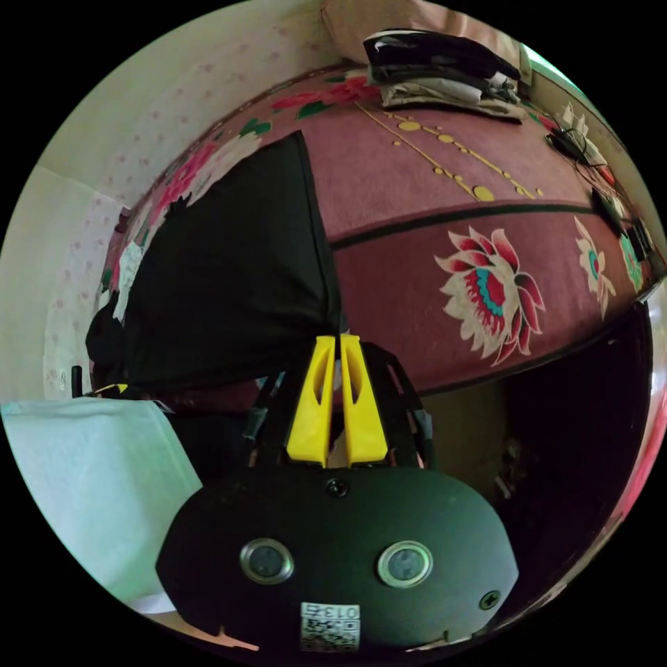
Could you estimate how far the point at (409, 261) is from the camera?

The camera is 223 millimetres from the point at (409, 261).

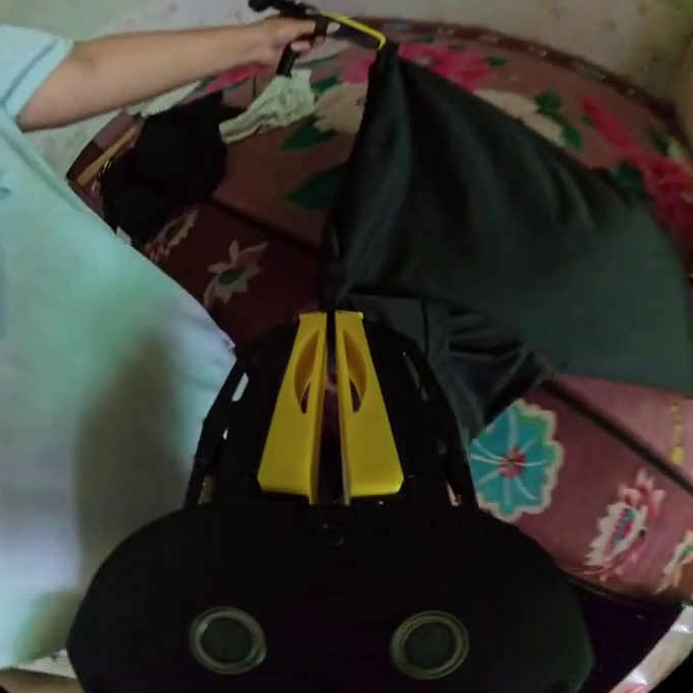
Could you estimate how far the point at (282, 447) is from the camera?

The camera is 69 millimetres from the point at (282, 447).

